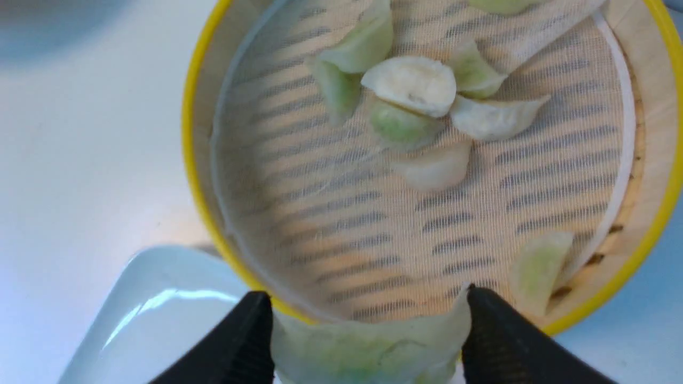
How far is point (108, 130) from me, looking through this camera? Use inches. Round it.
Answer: The depth is 14 in.
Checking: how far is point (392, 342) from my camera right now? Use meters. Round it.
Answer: Looks like 0.10 m.
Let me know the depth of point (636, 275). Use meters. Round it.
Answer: Roughly 0.29 m from the viewpoint.
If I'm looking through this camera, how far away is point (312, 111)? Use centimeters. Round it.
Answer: 30 cm.
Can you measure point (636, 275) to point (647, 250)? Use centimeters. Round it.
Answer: The distance is about 7 cm.
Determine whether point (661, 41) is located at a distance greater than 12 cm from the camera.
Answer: yes
